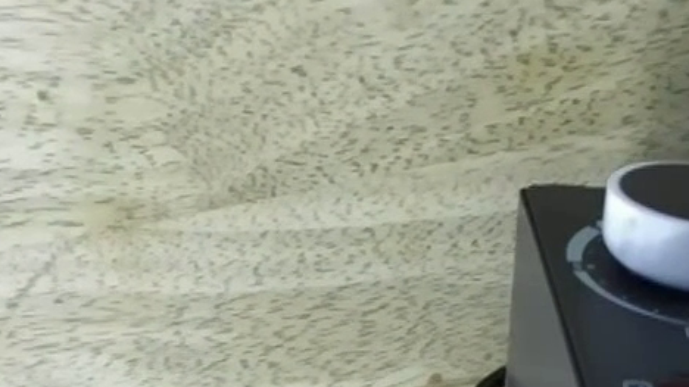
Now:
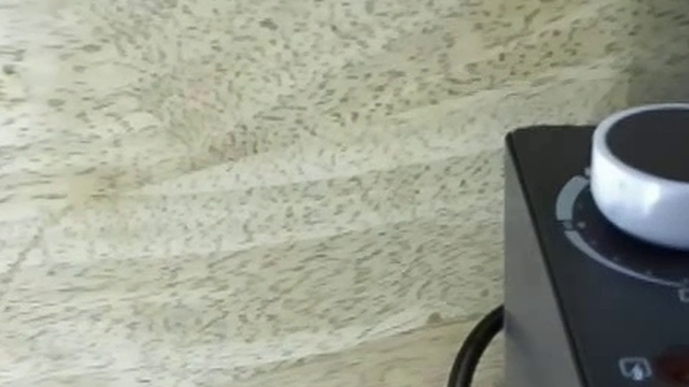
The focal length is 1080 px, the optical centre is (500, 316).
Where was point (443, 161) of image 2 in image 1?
[457, 218]
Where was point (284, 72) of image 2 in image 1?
[309, 119]
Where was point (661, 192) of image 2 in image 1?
[672, 229]
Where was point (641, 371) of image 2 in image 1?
out of view
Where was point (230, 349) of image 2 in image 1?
out of view
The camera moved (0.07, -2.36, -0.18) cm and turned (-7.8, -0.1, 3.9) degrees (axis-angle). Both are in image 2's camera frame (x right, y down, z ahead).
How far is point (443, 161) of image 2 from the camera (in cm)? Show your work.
In image 1: (457, 218)
Lens distortion: small
Without the rotation = (457, 218) rotated by (7.8, 0.1, -3.9) degrees = (446, 70)
Disparity in y = 70 - 161 = -91 px
Pixels from centre = 70 - 316 = -246 px
Depth = (focal length · move down - pixels from centre · move ahead) / disparity = (1080 · (-2.36) - (-246) · (-0.18)) / (-91) = (-2548.8 - 44.28) / (-91) = -2593.08 / (-91) = 28.5 cm
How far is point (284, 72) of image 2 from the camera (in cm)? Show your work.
In image 1: (309, 119)
Lens distortion: small
Without the rotation = (309, 119) rotated by (7.8, 0.1, -3.9) degrees = (286, -23)
Disparity in y = -23 - 72 = -95 px
Pixels from centre = -23 - 316 = -339 px
Depth = (focal length · move down - pixels from centre · move ahead) / disparity = (1080 · (-2.36) - (-339) · (-0.18)) / (-95) = (-2548.8 - 61.02) / (-95) = -2609.82 / (-95) = 27.5 cm
